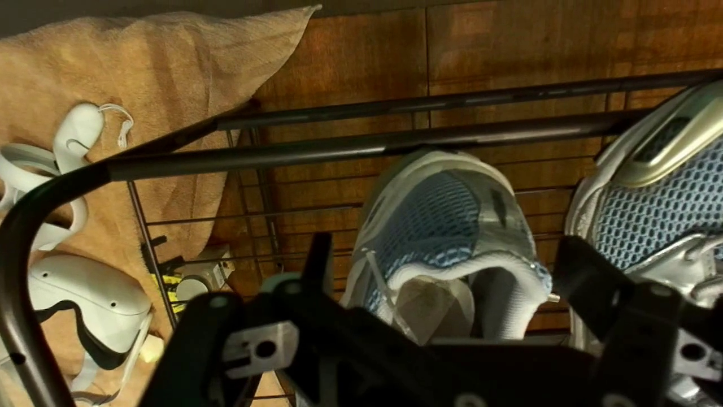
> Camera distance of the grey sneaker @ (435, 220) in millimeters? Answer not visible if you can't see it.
Roughly 178 millimetres from the viewpoint.
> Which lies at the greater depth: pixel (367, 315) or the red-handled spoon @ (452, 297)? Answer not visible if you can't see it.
not visible
